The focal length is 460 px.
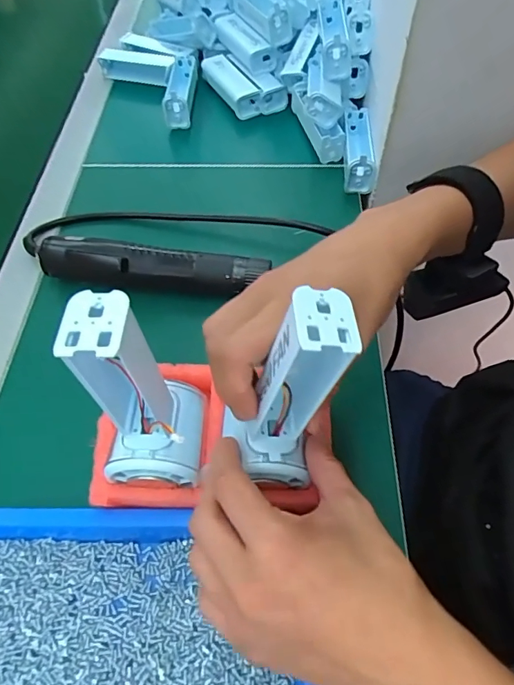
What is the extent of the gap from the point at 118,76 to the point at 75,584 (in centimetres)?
59.7

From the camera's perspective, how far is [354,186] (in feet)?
1.51

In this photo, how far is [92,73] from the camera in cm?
60.1

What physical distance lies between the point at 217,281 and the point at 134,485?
0.577 ft

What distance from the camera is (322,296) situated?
0.619 ft

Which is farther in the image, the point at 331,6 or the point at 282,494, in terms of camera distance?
the point at 331,6

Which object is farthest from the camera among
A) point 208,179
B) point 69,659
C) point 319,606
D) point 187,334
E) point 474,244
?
point 208,179

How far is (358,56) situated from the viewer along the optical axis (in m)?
0.48

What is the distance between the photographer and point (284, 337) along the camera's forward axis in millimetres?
194

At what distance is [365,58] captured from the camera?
48.6 centimetres

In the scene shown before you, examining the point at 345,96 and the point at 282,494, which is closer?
the point at 282,494

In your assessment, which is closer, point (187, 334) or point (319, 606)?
point (319, 606)

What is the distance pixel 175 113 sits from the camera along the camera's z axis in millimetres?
523

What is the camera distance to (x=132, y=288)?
1.288 ft

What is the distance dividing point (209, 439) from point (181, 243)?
233 mm

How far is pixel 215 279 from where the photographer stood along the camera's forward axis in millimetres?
374

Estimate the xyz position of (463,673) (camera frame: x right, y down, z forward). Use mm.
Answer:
(79, 127, 174)

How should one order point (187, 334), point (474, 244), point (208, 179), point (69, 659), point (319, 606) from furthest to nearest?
point (208, 179), point (187, 334), point (474, 244), point (69, 659), point (319, 606)

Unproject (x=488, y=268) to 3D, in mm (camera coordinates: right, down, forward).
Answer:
(153, -49, 301)

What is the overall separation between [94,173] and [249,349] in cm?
39.3

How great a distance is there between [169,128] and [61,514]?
1.440 feet

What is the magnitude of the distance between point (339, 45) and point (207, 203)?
0.20 meters

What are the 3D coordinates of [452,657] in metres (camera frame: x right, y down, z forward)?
(0.076, 0.122, 0.176)
